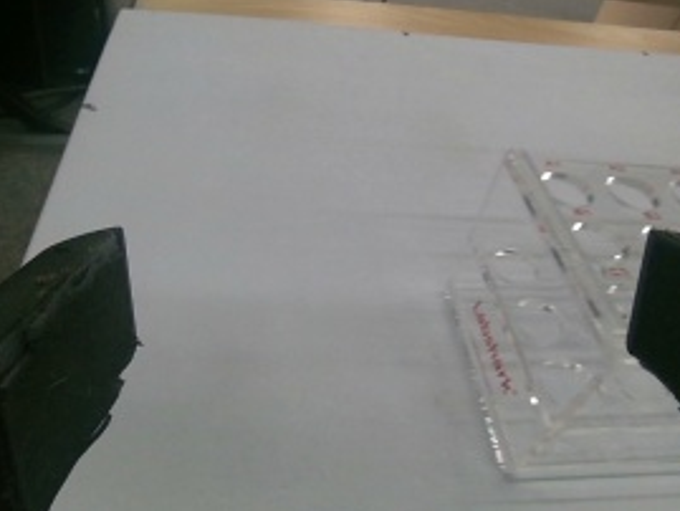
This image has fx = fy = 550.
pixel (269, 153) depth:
0.279 m
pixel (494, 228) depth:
0.266 m
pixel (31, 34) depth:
1.203 m
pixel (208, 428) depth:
0.176 m
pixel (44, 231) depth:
0.222 m
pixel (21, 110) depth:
1.236 m
